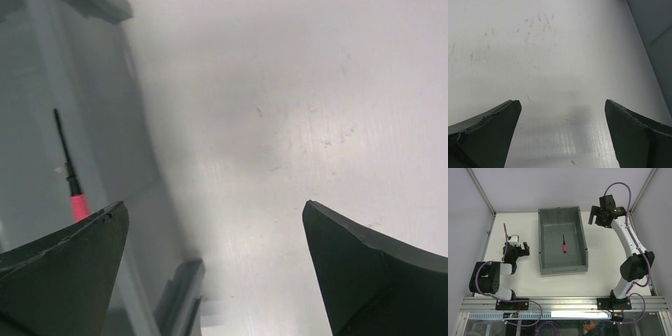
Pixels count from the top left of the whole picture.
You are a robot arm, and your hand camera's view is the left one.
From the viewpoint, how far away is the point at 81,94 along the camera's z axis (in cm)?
20.1

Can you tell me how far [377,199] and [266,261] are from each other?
15.3 cm

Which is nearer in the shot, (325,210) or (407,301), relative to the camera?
(407,301)

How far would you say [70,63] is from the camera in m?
0.20

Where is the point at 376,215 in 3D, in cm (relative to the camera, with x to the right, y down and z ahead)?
(18.1, 5.7, 35.8)

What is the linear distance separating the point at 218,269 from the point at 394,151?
9.99 inches

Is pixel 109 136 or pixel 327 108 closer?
pixel 109 136

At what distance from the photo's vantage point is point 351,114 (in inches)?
13.32

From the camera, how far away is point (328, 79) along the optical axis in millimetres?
333

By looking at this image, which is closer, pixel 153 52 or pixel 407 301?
pixel 407 301

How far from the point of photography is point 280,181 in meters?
0.36

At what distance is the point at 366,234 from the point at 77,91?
0.19m

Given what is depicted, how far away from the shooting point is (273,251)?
378 mm

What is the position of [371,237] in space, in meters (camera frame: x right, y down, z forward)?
(0.047, 0.022, 0.097)

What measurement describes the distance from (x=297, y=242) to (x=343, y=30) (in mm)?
246

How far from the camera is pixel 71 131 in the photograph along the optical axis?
0.20 metres

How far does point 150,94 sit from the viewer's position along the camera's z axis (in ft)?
1.16
